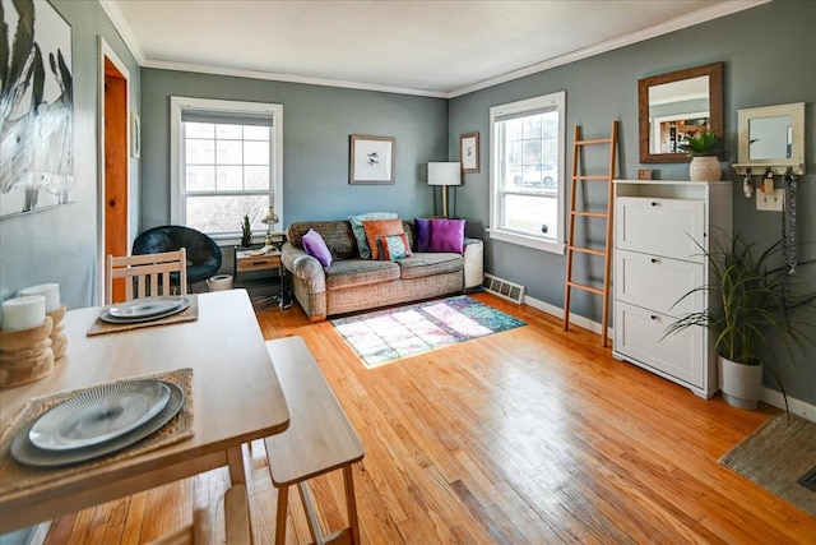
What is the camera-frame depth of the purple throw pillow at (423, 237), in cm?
519.1
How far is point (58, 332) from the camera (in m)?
1.280
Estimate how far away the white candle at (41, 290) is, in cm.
130.9
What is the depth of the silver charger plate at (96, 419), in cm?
83.2
